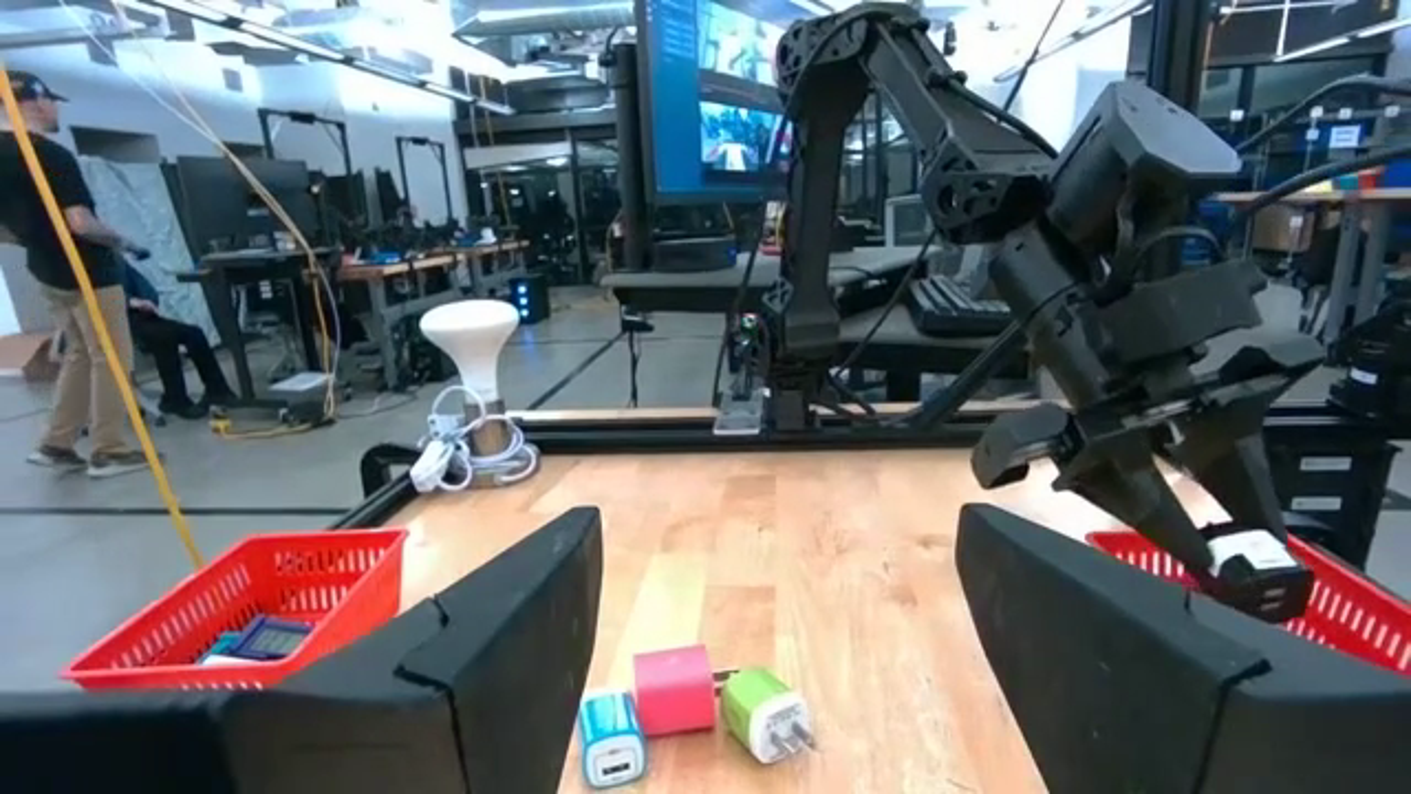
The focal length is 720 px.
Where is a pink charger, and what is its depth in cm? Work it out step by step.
Pixel: (673, 673)
Opposite edges: (669, 651), (680, 732)
Size in pixels = √((680 - 669)² + (732 - 651)²) = 82 px
Actual size ≈ 4.0 cm
Depth = focal length × actual size / size in pixels = 720 × 4.0 / 82 = 35.1 cm
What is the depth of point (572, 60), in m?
5.34
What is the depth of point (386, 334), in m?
4.42
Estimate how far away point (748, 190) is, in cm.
133.9
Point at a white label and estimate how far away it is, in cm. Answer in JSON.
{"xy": [1315, 464], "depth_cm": 70.6}
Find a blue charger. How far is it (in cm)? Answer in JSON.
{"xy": [609, 731], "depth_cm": 34.0}
